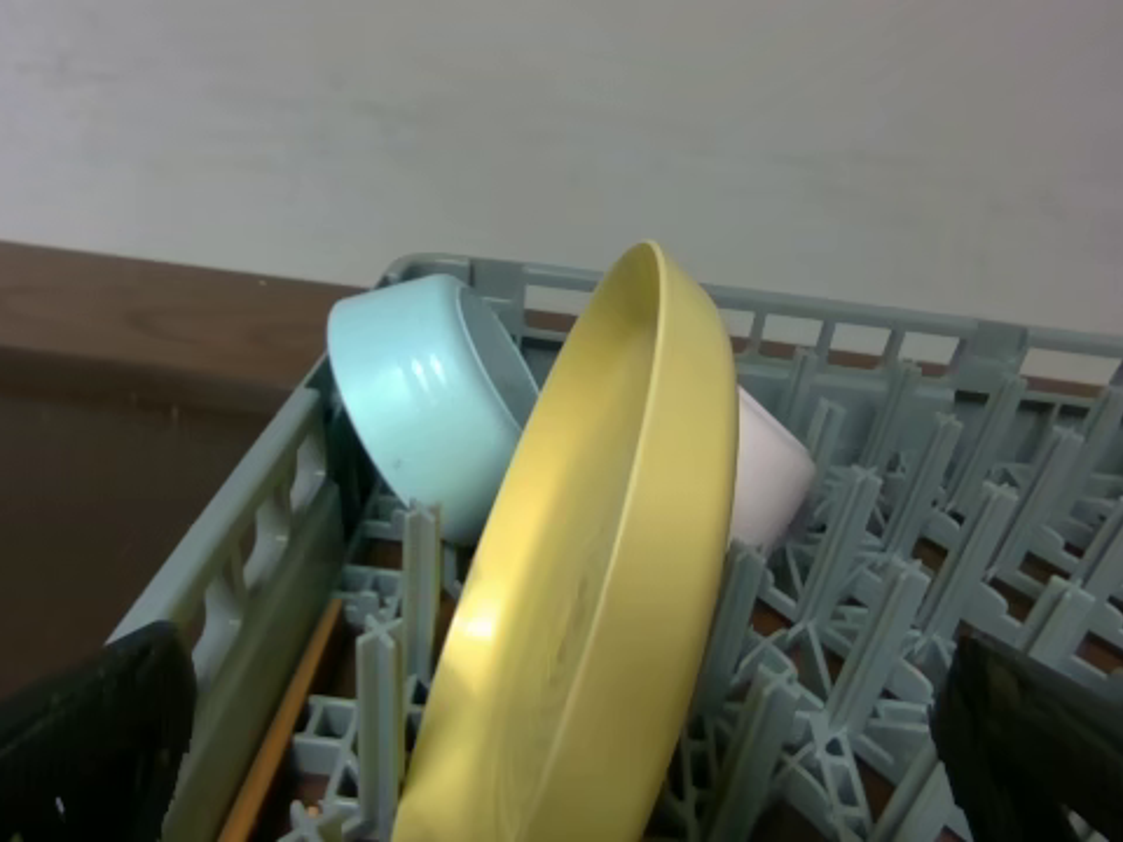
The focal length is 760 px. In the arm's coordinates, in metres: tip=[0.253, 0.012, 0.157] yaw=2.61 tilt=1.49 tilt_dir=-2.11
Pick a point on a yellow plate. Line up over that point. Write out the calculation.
Yellow plate: pixel (646, 541)
Going straight down, the gripper lands at: (554, 726)
Gap right in the image ≈ 0.013 m
Gap up in the image ≈ 0.020 m
Image right, in the arm's axes = (cos(yaw), sin(yaw)) = (cos(2.61), sin(2.61)) = (-0.862, 0.507)
Image up, in the arm's axes = (-sin(yaw), cos(yaw)) = (-0.507, -0.862)
Move = gap right * image right + gap up * image up = 0.013 * (-0.862, 0.507) + 0.020 * (-0.507, -0.862) = (-0.021, -0.011) m
Goal = tip + move = (0.253, 0.012) + (-0.021, -0.011) = (0.232, 0.001) m
Distance to move = sqrt((-0.021)^2 + (-0.011)^2) = 0.024 m
Already lined up (within 0.02 m)? 0.024 >= 0.02, so no
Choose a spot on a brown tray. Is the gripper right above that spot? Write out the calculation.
Brown tray: pixel (22, 468)
Going straight down, the gripper lands at: (554, 726)
Gap right in the image ≈ -0.263 m
Gap up in the image ≈ 0.250 m
Image right, in the arm's axes = (cos(yaw), sin(yaw)) = (cos(2.61), sin(2.61)) = (-0.862, 0.507)
Image up, in the arm's axes = (-sin(yaw), cos(yaw)) = (-0.507, -0.862)
Move = gap right * image right + gap up * image up = -0.263 * (-0.862, 0.507) + 0.250 * (-0.507, -0.862) = (0.100, -0.349) m
Goal = tip + move = (0.253, 0.012) + (0.100, -0.349) = (0.353, -0.337) m
Distance to move = sqrt(0.100^2 + (-0.349)^2) = 0.363 m
Lined up (within 0.02 m)? 0.363 >= 0.02, so no
